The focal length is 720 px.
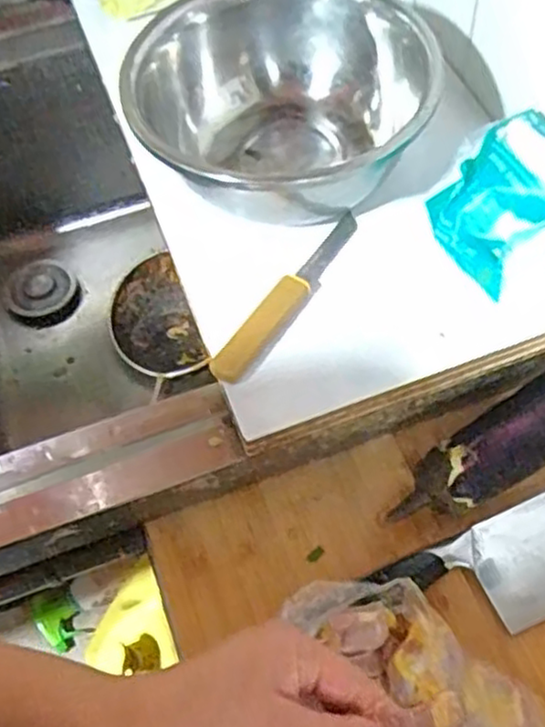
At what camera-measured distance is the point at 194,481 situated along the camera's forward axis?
51.1cm

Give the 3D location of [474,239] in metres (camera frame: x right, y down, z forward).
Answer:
(0.145, -0.088, 0.514)

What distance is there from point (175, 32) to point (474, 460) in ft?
1.374

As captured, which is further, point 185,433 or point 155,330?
point 155,330

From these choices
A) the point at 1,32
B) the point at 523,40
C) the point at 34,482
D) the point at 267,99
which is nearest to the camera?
the point at 34,482

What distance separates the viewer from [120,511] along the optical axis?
1.669 ft

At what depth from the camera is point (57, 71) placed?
79.8 cm

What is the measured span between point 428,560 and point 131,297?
0.505 meters

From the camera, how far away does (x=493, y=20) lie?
58.2 cm

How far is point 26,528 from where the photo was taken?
0.488 meters

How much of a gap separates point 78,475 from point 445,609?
27.3 cm

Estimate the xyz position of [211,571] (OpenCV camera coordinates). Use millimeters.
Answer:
(-44, 152, 518)

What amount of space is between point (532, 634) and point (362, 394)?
0.202 m

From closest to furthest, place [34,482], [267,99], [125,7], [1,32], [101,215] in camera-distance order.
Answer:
[34,482], [267,99], [125,7], [1,32], [101,215]

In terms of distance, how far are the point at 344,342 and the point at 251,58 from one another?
0.264 m

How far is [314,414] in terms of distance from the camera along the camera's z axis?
0.489 meters

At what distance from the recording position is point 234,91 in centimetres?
63.0

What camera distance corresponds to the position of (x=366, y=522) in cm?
52.9

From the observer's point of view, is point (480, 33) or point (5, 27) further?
point (5, 27)

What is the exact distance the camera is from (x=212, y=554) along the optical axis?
1.723ft

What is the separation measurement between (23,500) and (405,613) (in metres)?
0.274

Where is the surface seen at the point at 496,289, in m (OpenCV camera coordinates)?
(0.159, -0.052, 0.506)

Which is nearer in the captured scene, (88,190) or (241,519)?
(241,519)
